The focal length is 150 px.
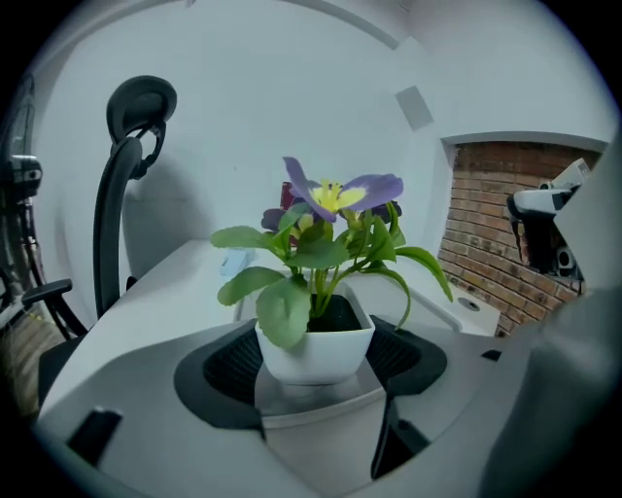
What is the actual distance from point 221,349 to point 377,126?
848mm

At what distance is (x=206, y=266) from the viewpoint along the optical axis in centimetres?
28.6

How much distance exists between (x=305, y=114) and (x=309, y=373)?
67.3 cm

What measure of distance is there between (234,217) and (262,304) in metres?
0.489

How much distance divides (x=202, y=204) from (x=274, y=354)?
0.532 metres

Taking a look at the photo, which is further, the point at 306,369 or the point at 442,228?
the point at 442,228

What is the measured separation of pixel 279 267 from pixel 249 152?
1.309 feet

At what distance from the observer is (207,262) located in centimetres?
30.3

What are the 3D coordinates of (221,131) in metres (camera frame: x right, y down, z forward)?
(-0.300, -0.386, 0.360)

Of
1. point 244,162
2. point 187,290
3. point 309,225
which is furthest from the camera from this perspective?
point 244,162

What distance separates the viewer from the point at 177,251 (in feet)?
1.070

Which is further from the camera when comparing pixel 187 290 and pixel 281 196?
pixel 281 196

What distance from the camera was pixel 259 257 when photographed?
1.252 feet

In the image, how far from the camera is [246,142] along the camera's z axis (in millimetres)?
402

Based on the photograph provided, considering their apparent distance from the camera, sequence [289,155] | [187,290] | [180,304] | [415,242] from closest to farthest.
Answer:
[180,304] < [187,290] < [289,155] < [415,242]

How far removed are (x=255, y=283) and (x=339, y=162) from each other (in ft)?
1.970

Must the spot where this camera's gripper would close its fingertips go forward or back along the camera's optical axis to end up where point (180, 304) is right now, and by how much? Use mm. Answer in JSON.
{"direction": "forward", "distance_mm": 53}

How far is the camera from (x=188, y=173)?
365mm

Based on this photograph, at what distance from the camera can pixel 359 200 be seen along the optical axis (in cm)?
7.7

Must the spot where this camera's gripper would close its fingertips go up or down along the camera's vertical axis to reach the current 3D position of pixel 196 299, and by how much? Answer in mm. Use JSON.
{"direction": "down", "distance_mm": 24}

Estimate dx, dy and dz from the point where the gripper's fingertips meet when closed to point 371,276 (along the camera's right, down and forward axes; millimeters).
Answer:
(128, 11, 209)

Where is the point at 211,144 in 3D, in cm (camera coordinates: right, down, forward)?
(-33.0, -34.2, 36.3)

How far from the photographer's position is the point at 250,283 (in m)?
0.073

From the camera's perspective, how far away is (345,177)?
55.8cm

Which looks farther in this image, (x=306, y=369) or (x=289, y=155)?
(x=289, y=155)

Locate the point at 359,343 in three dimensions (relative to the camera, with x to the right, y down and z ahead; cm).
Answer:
(2.4, 4.8, 6.4)

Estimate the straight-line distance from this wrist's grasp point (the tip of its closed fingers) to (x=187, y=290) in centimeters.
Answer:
23.2
